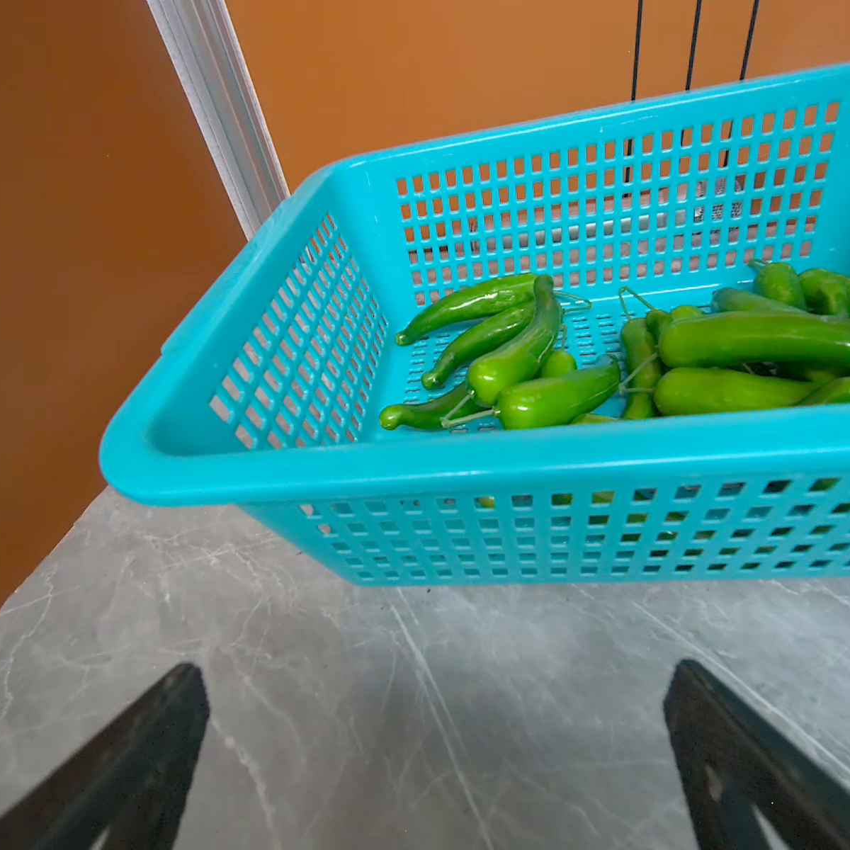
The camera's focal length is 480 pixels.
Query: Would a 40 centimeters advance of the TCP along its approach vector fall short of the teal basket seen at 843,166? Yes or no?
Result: No
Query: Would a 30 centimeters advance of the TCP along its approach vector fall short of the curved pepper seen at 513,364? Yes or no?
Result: No
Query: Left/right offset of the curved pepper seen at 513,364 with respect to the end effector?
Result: Right 3.3 centimeters
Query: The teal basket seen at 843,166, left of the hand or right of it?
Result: Right
